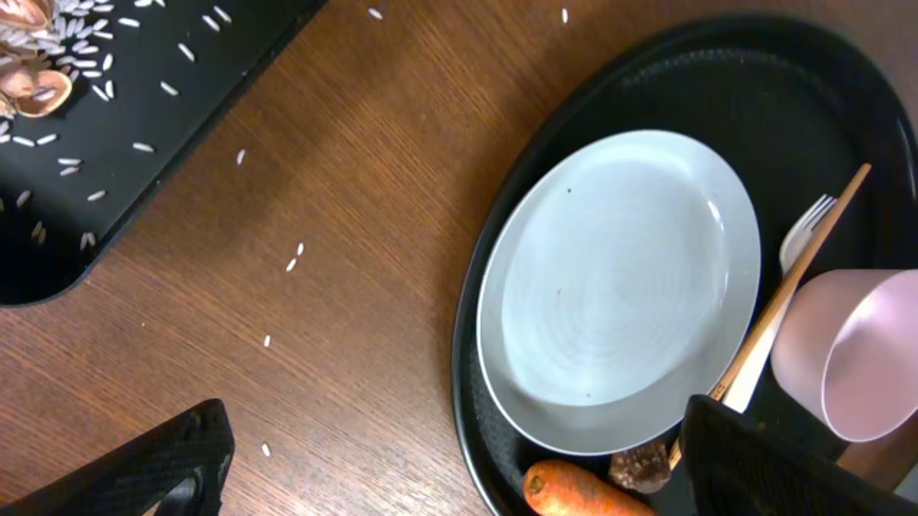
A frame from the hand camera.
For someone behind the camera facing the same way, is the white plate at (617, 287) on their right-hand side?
Yes.

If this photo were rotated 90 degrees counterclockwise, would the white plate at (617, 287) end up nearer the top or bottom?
Top.

